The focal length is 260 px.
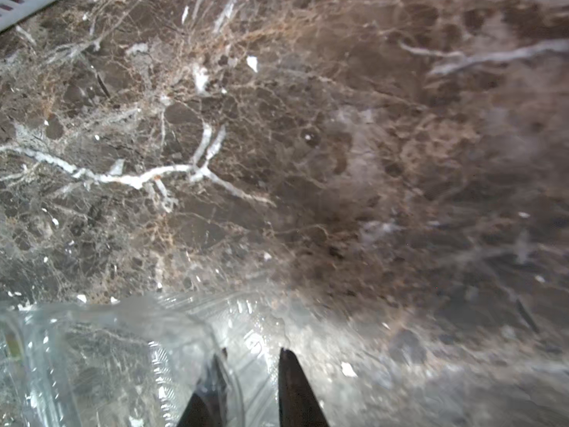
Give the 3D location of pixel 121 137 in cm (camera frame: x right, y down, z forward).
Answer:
(-10.5, -4.6, 15.5)

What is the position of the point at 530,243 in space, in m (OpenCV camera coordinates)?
(0.104, 0.012, 0.127)

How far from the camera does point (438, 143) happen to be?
0.425 feet

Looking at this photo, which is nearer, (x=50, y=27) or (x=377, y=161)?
(x=377, y=161)

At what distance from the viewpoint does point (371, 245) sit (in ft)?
0.447

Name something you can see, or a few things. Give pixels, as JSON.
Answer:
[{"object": "clear container", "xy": [82, 358]}]

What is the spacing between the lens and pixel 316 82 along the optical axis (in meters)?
0.136

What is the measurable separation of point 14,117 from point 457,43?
0.912ft

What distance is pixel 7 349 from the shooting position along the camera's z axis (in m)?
0.179

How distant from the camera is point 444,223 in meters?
0.131

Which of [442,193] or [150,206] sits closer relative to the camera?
[442,193]

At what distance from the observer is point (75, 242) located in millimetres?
165

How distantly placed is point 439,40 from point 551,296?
11.4cm

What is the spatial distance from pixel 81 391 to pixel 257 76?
23.0 centimetres

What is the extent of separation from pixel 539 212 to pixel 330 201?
0.084 m

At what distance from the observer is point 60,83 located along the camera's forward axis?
159 mm

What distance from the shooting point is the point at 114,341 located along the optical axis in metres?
0.160

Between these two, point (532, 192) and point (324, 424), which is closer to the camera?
point (324, 424)
